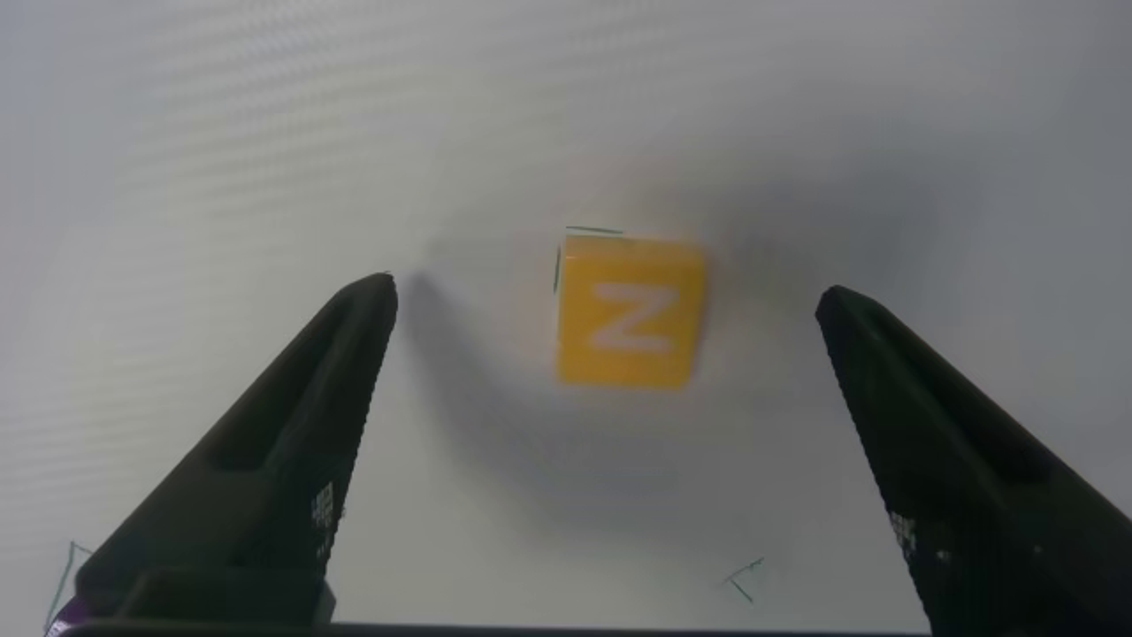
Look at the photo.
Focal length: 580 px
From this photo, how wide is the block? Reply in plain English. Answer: To fit around the block, the fingers should spread 29 mm.
